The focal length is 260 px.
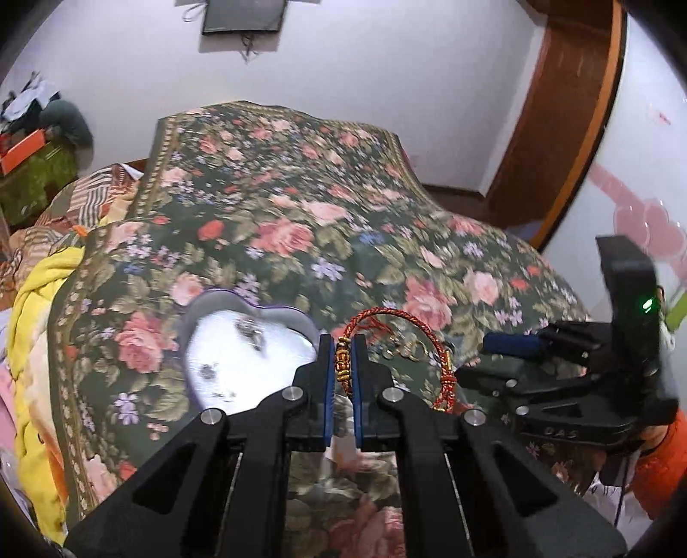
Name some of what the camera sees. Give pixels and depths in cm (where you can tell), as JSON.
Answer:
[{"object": "red-and-gold braided bracelet", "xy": [344, 363]}, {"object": "heart-shaped tin", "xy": [241, 361], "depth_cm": 16.0}]

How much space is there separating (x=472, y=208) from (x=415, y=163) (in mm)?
676

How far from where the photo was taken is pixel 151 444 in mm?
111

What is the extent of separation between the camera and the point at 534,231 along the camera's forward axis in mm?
1298

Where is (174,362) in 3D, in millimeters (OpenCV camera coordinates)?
(-130, 65, 162)

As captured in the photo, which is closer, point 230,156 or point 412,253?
point 412,253

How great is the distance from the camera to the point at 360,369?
95 millimetres

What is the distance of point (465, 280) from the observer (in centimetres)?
27.2

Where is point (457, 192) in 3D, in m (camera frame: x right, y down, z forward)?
(1.002, -0.746, 2.107)

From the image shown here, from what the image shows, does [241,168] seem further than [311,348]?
Yes

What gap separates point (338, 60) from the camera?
1093 millimetres

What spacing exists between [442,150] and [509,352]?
1.963 m

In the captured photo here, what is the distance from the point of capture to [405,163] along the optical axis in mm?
793

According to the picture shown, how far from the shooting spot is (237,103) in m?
0.622

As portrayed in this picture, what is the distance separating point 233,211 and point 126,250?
13.6 cm

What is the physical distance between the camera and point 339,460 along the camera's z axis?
144 millimetres

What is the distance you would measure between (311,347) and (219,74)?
148.8cm
